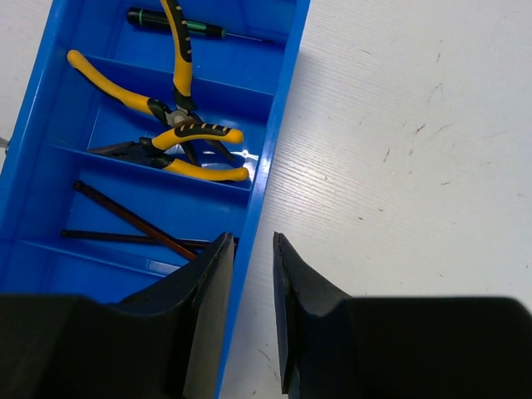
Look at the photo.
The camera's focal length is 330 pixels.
Prompt: Sweeping your gaze down the frame from its upper edge, which would you notice first, the pliers at (187, 125) or the screwdriver at (141, 17)?
Response: The screwdriver.

Prompt: Relative to the gripper, which way, left or right in the camera view, is the screwdriver at (141, 17)'s sideways misalignment?
Response: Left.

